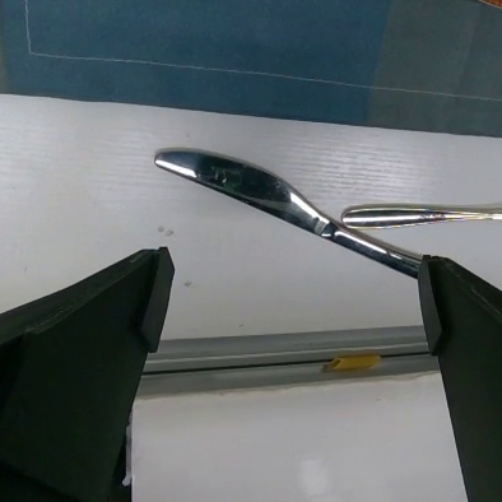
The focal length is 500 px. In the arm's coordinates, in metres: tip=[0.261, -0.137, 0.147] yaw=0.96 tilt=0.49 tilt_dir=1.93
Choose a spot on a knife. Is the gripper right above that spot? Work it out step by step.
Knife: pixel (274, 201)
Going straight down, the gripper lands at: (228, 123)
Offset right in the picture ≈ 0.022 m
Offset up in the picture ≈ -0.049 m
Picture right, in the arm's axes = (cos(yaw), sin(yaw)) = (cos(0.96), sin(0.96)) = (0.574, 0.819)
Picture up, in the arm's axes = (-sin(yaw), cos(yaw)) = (-0.819, 0.574)
Move = offset right × picture right + offset up × picture up = 0.022 × (0.574, 0.819) + (-0.049) × (-0.819, 0.574) = (0.053, -0.010) m
Goal = tip + move = (0.261, -0.137) + (0.053, -0.010) = (0.314, -0.147) m
Length of the move = √(0.053² + (-0.010)²) = 0.054 m
Lined up (within 0.02 m)? 0.054 ≥ 0.02, so no
